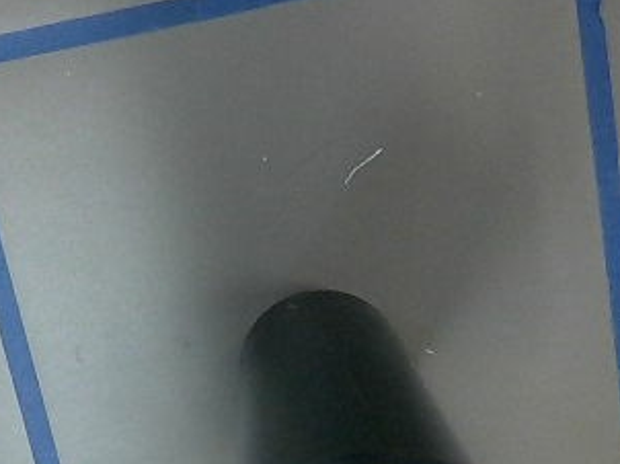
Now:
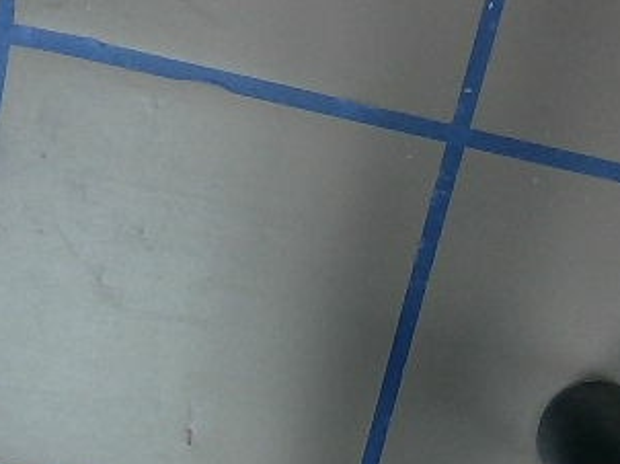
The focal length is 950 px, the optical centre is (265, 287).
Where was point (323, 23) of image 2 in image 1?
out of view
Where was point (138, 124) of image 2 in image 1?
out of view
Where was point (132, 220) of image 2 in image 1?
out of view
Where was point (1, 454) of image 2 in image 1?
out of view
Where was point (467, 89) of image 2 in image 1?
out of view
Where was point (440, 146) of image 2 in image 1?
out of view
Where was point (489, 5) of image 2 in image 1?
out of view
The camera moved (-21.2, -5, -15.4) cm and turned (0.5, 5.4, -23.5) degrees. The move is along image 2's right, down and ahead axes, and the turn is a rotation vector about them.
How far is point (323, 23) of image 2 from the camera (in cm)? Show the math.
Match in image 1: out of view, so can't triangulate
Depth ≈ 48.6 cm
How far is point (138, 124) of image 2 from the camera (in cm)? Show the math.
Match in image 1: out of view, so can't triangulate
Depth ≈ 49.5 cm
